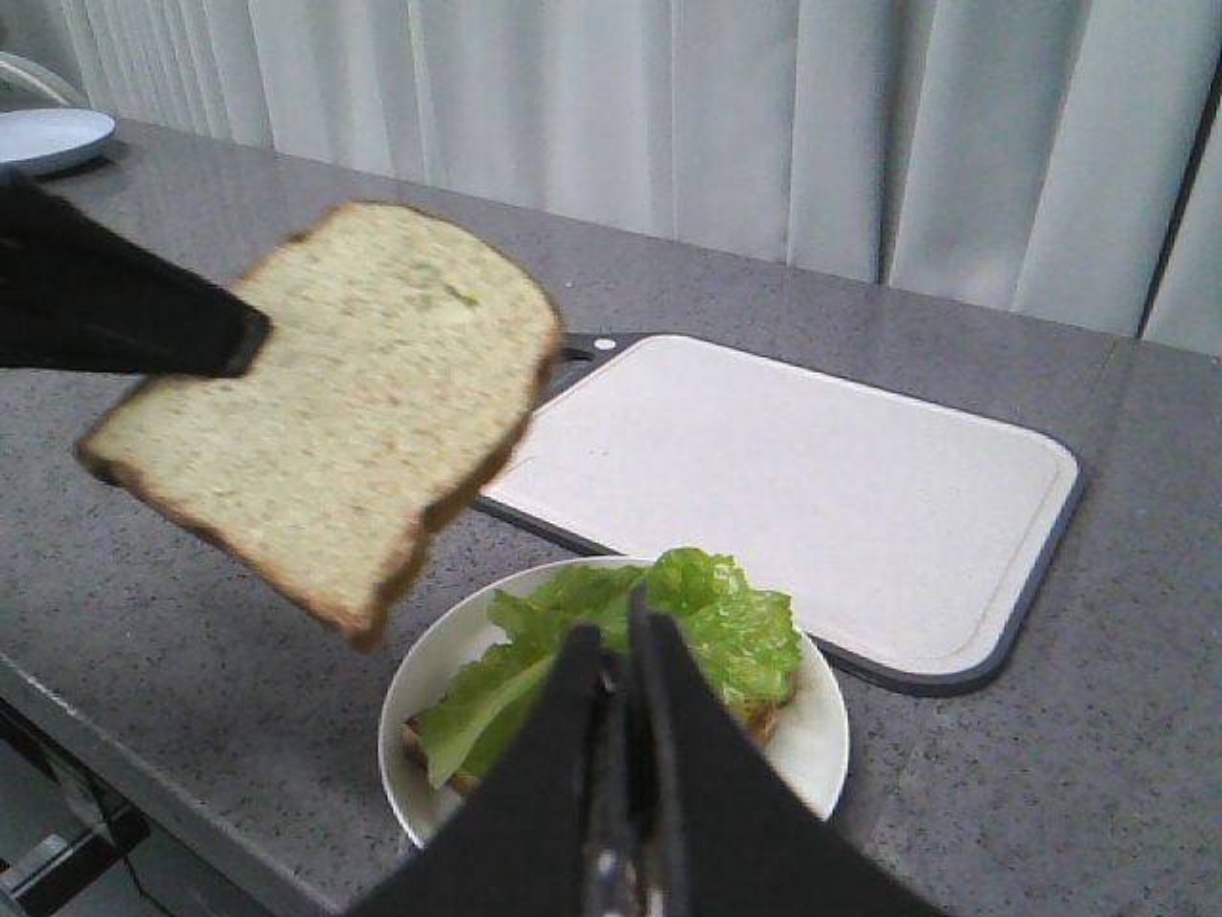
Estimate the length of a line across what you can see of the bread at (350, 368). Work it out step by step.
Real size ≈ 13.2 cm
Endpoints: (225, 546), (452, 226)
Size in the image = √((452 - 225)² + (546 - 226)²) = 392 px
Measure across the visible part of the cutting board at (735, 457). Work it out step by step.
Real size ≈ 30.6 cm
Endpoints: (571, 385), (1032, 589)
Size in the image = √((1032 - 571)² + (589 - 385)²) = 504 px
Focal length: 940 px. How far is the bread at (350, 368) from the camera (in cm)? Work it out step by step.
Distance from the camera = focal length · real size / size in the image = 940 · 13.2 / 392 = 31.7 cm
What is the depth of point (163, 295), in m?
0.29
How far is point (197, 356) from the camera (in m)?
0.29
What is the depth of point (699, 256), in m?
0.85
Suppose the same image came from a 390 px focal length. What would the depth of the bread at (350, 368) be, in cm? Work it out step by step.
Distance from the camera = focal length · real size / size in the image = 390 · 13.2 / 392 = 13.1 cm
